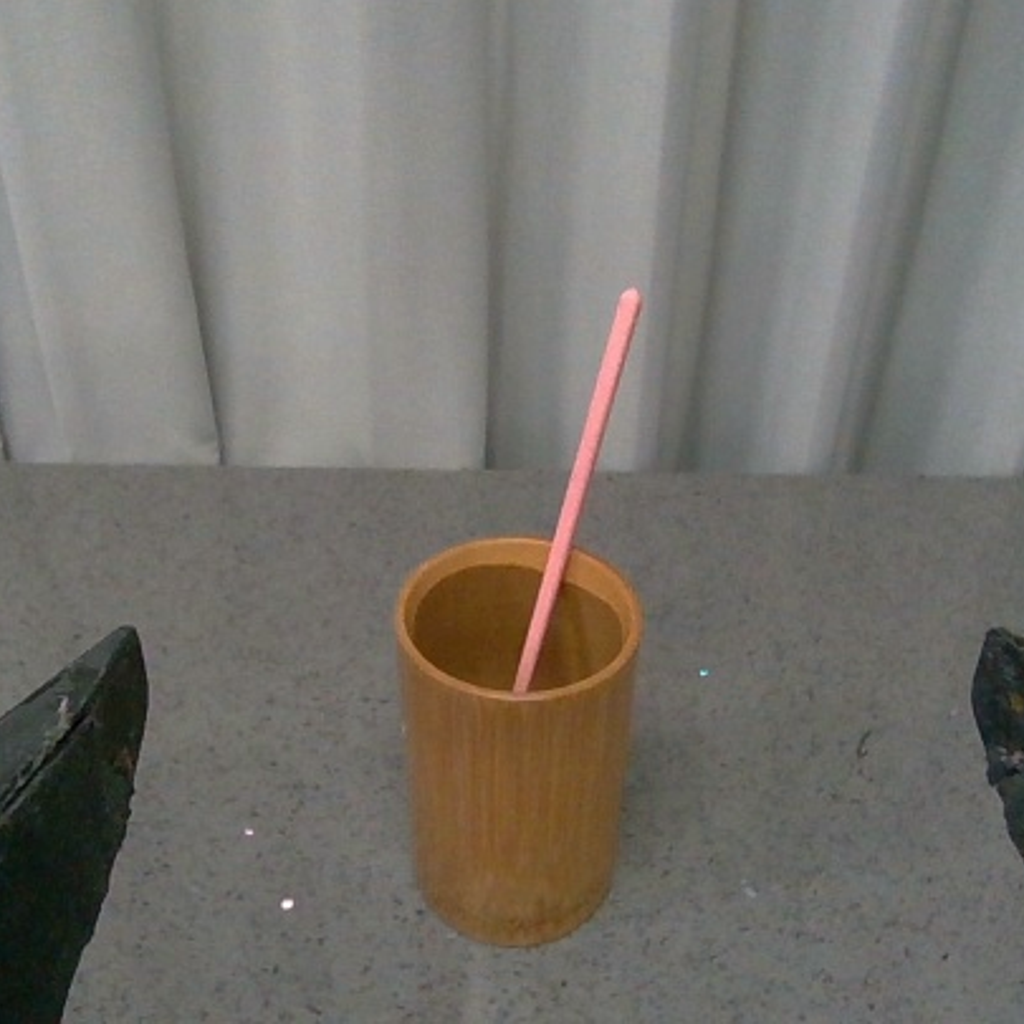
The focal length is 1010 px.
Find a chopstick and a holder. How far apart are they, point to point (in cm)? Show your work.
Chopstick: at (577, 489), depth ≈ 35.6 cm
Holder: at (514, 759), depth ≈ 31.9 cm
Offset across the image ≈ 8.7 cm
Depth offset = 35.6 - 31.9 = 3.7 cm
Straight-line distance = √(offset across the image² + depth offset²) = √(8.7² + 3.7²) = 9.5 cm
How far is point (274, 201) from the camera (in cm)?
58.1
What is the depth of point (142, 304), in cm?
58.8
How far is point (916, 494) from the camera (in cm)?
62.7
